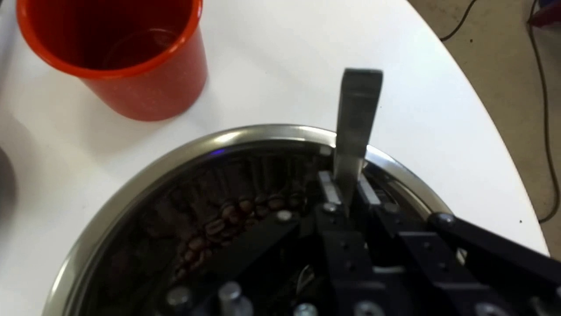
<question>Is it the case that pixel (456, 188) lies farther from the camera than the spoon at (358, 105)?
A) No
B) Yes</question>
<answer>B</answer>
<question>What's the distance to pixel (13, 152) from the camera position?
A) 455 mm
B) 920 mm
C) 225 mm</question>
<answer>C</answer>
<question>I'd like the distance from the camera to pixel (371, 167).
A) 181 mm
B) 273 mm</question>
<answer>A</answer>
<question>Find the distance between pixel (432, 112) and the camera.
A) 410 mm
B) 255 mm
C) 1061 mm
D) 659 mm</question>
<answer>B</answer>
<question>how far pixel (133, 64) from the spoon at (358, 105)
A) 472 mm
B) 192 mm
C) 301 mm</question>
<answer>B</answer>
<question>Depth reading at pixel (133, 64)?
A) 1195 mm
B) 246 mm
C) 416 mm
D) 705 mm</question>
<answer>B</answer>
